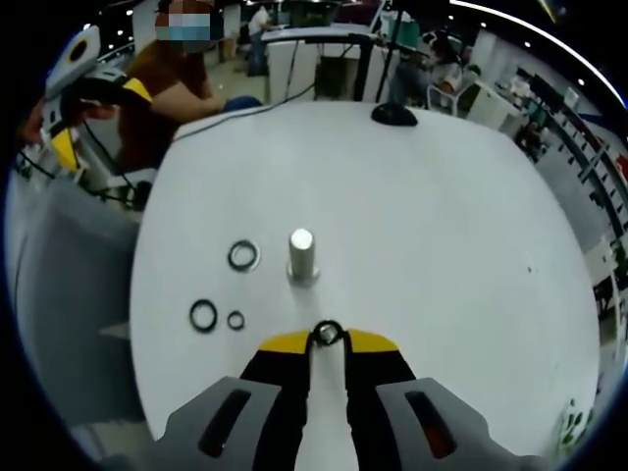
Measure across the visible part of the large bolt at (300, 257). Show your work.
Physical span ≈ 1.9 cm
Edge pixels: (289, 257), (314, 257)
Span in the image = 314 - 289 = 25 px
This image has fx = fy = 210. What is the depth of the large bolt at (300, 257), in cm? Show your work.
Depth = focal length * physical span / span in the image = 210 * 1.9 / 25 = 16.0 cm
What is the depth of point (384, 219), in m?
0.243
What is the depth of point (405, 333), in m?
0.178
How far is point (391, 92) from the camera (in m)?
1.527
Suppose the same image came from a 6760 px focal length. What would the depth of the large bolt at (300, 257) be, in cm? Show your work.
Depth = focal length * physical span / span in the image = 6760 * 1.9 / 25 = 513.8 cm
